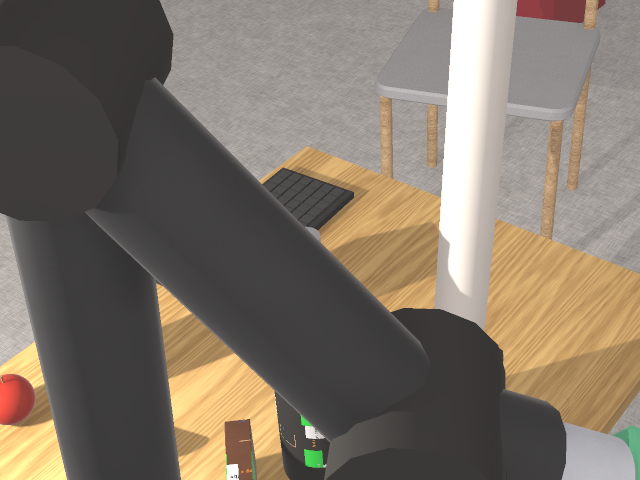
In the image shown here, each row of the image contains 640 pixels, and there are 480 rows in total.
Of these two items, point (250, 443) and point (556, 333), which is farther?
point (556, 333)

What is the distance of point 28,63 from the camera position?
0.437 meters

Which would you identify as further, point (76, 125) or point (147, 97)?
point (147, 97)

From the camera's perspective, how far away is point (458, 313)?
1.029 meters

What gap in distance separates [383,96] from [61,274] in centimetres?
182.1

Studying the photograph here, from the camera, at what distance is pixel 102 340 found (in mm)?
560

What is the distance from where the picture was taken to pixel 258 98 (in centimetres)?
319.7

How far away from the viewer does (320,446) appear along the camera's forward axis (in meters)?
1.069

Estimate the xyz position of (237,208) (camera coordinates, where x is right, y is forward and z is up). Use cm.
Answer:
(-3.9, 49.5, 1.5)

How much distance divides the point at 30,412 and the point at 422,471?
31.81 inches

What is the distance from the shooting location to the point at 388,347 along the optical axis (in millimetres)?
522

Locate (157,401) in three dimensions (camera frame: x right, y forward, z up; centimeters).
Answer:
(-9.6, 61.6, -9.5)

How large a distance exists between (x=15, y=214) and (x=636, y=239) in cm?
225.1

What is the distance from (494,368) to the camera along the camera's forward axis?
22.21 inches

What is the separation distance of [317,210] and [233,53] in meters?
2.054

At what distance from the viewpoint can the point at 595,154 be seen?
2.849 m

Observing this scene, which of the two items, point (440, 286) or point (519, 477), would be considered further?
point (440, 286)

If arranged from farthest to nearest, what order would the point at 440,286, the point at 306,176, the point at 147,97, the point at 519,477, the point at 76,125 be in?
the point at 306,176 → the point at 440,286 → the point at 519,477 → the point at 147,97 → the point at 76,125

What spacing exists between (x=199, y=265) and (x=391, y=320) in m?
0.107

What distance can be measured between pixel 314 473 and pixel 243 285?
641 mm

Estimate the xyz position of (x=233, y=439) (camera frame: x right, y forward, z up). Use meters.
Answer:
(-0.090, 1.085, -0.208)

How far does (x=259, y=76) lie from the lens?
10.852ft

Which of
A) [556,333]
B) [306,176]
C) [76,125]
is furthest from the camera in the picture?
[306,176]
